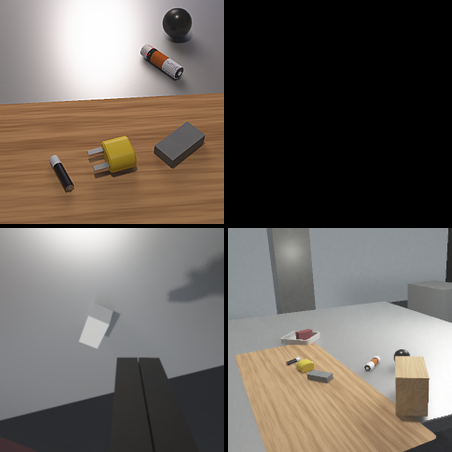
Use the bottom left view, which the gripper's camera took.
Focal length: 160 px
**Is the block @ (96, 325) less than 100 mm away from the gripper tips or not? Reply YES or NO.**
NO.

